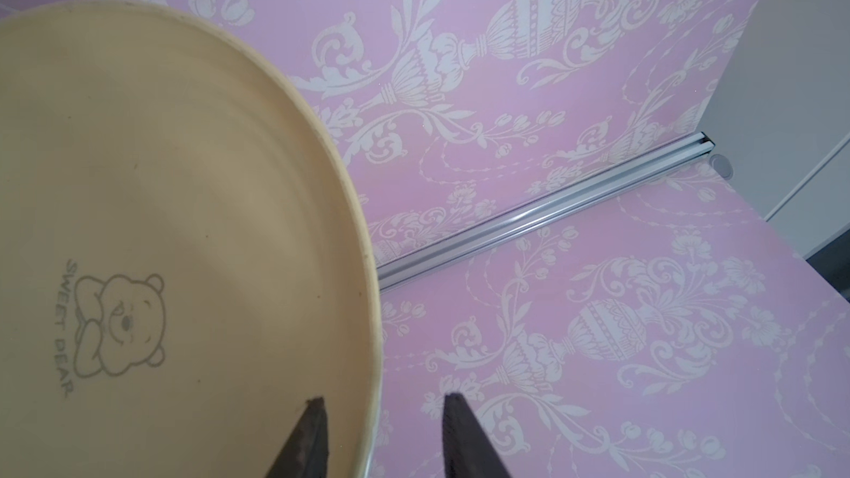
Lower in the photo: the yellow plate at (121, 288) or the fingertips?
The fingertips are lower in the photo.
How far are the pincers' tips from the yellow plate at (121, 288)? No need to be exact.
That's about 10 cm.
